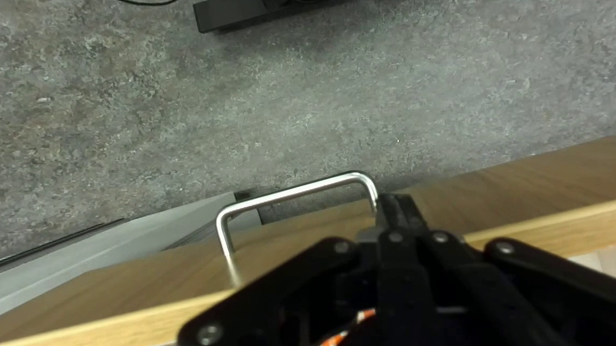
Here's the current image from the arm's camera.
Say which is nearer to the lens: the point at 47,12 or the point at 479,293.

the point at 479,293

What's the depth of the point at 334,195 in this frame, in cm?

103.6cm

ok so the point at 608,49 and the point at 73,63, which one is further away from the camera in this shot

the point at 73,63

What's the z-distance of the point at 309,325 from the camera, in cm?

11.5cm

